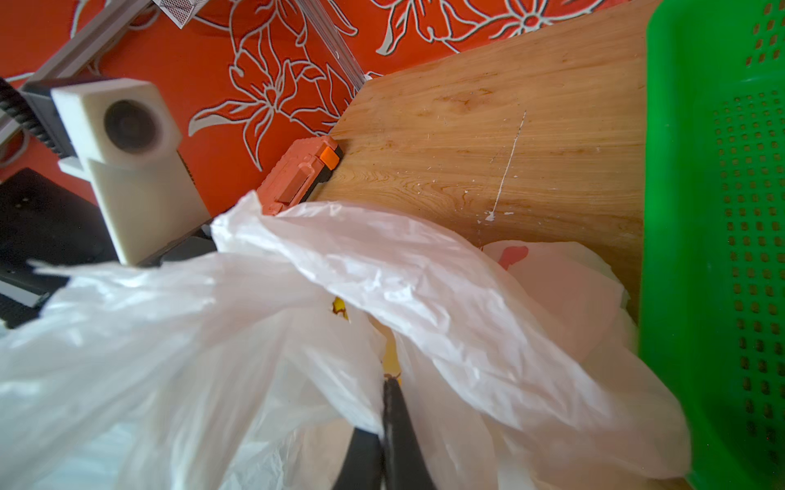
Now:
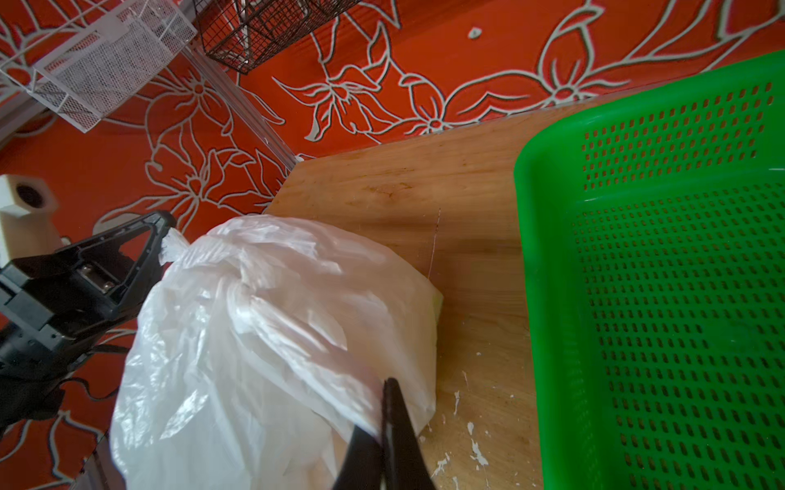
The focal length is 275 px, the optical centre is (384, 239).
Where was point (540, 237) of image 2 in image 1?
[675, 98]
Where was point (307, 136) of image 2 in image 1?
[378, 49]
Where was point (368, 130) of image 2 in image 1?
[447, 36]
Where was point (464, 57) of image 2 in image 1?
out of view
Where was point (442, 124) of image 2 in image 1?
[539, 20]
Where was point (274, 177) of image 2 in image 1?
[342, 96]
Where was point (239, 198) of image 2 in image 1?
[309, 114]
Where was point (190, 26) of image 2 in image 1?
out of view
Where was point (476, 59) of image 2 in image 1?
out of view
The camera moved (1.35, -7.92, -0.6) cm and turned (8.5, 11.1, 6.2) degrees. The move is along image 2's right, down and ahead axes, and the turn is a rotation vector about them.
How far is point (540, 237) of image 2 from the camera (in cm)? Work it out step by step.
Match in image 1: (675, 98)
Lens distortion: small, but non-square pixels can throw off triangulation
Estimated depth ≈ 24.9 cm
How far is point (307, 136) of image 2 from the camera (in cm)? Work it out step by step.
Match in image 1: (378, 49)
Lens distortion: small, but non-square pixels can throw off triangulation
Estimated depth ≈ 78.0 cm
